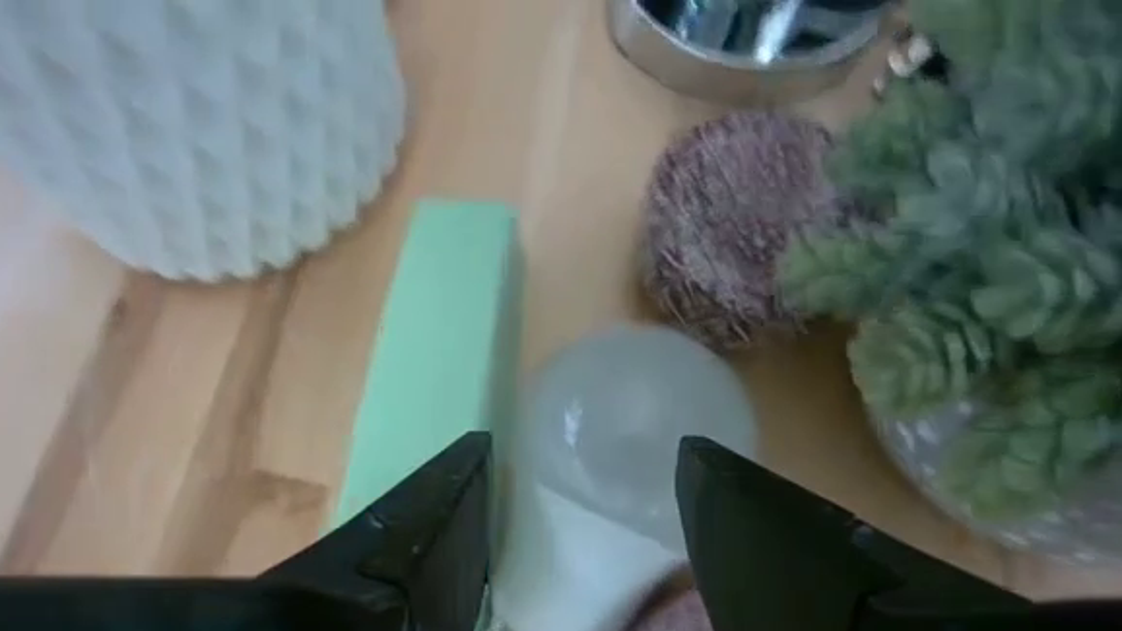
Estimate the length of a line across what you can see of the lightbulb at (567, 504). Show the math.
True size ~ 4.2 cm
Opposite edges: (507, 464), (668, 571)
Size in pixels = sqrt((668 - 507)**2 + (571 - 464)**2) = 193 px
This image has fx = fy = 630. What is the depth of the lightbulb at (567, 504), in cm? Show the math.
Distance from the camera = focal length * true size / size in pixels = 630 * 4.2 / 193 = 13.7 cm
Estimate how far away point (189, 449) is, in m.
0.180
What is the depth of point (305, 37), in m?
0.145
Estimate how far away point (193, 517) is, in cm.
17.3
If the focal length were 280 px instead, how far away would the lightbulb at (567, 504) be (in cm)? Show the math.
Distance from the camera = focal length * true size / size in pixels = 280 * 4.2 / 193 = 6.1 cm
